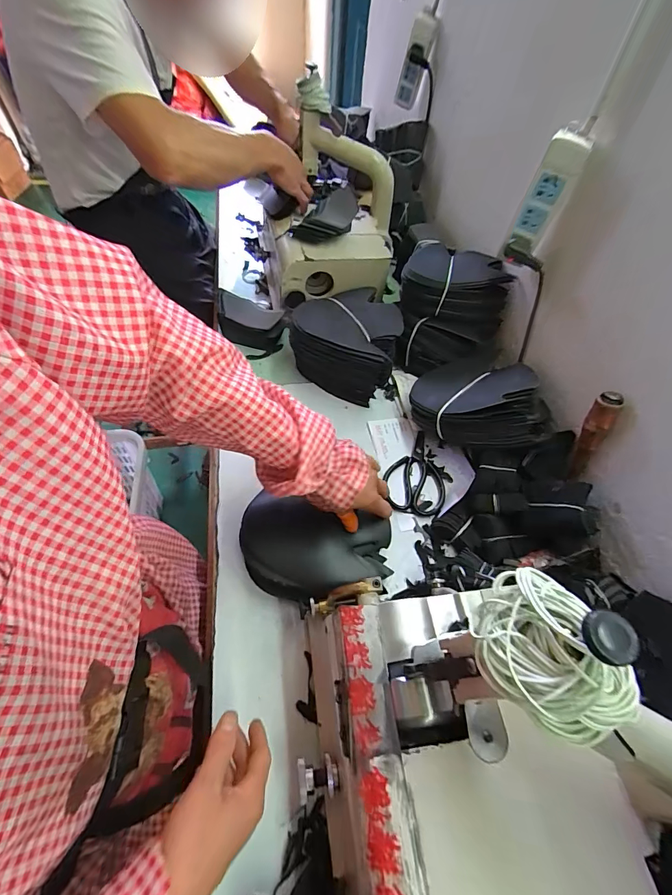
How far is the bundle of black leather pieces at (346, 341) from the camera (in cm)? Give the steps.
Endpoints: (366, 288), (366, 407)
Actual size ≈ 22.8 cm
Size in the image = 407 - 288 = 119 px
Focal length ≈ 380 px
Distance = focal length × actual size / size in the image = 380 × 22.8 / 119 = 72.8 cm
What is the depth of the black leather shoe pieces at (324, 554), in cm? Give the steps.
Endpoints: (239, 536), (392, 572)
Actual size ≈ 21.2 cm
Size in the image = √((392 - 239)² + (572 - 536)²) = 157 px
Distance = focal length × actual size / size in the image = 380 × 21.2 / 157 = 51.3 cm
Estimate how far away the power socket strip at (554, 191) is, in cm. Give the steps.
Endpoints: (580, 129), (522, 252)
Actual size ≈ 20.4 cm
Size in the image = √((580 - 522)² + (252 - 129)²) = 136 px
Distance = focal length × actual size / size in the image = 380 × 20.4 / 136 = 57.0 cm
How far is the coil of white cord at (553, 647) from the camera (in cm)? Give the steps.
Endpoints: (480, 602), (635, 719)
Actual size ≈ 10.1 cm
Size in the image = √((635 - 480)² + (719 - 602)²) = 194 px
Distance = focal length × actual size / size in the image = 380 × 10.1 / 194 = 19.8 cm
